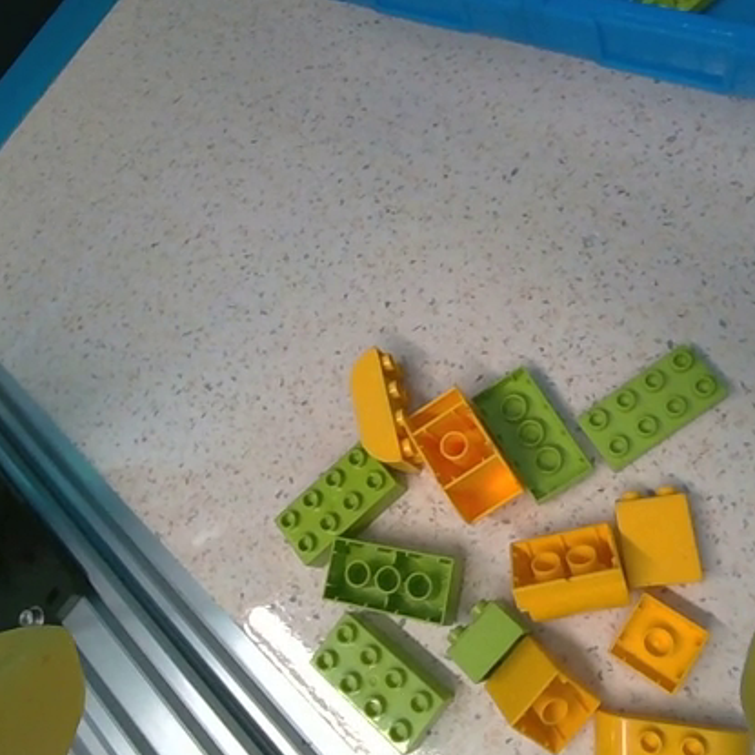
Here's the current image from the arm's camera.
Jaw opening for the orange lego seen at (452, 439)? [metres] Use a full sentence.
The true width of the orange lego seen at (452, 439) is 0.032 m.
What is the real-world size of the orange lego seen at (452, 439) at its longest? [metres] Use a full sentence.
The true length of the orange lego seen at (452, 439), not its pixel size, is 0.064 m.
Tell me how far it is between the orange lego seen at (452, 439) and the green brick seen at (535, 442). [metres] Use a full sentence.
The 3D distance between the orange lego seen at (452, 439) and the green brick seen at (535, 442) comes to 0.044 m.
